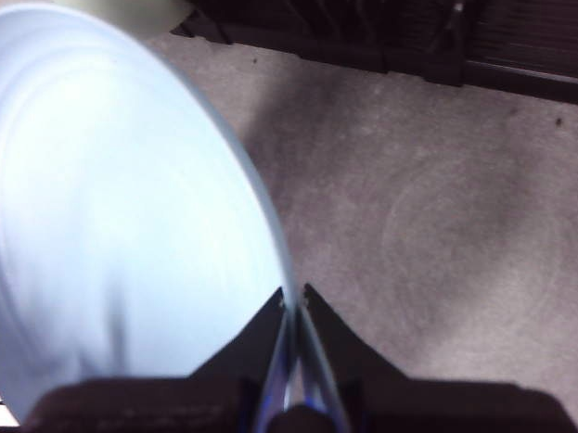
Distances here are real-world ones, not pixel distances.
distance the point at column 533, row 24 and the point at column 263, row 12 Answer: 18.7 centimeters.
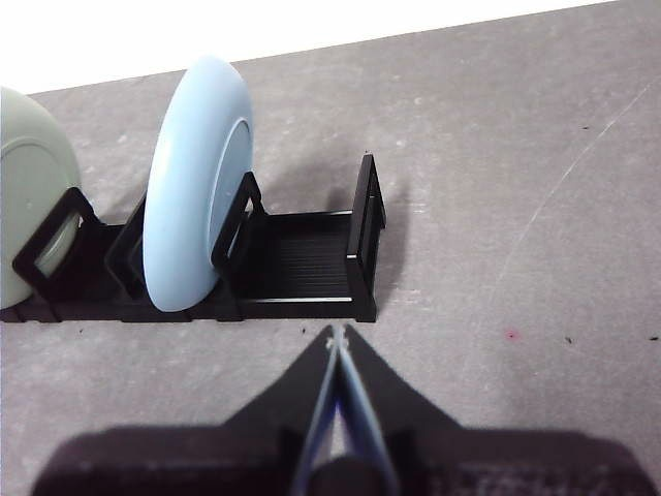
distance the point at column 515, row 274 and the point at column 464, row 319 Answer: 5.9 centimeters.
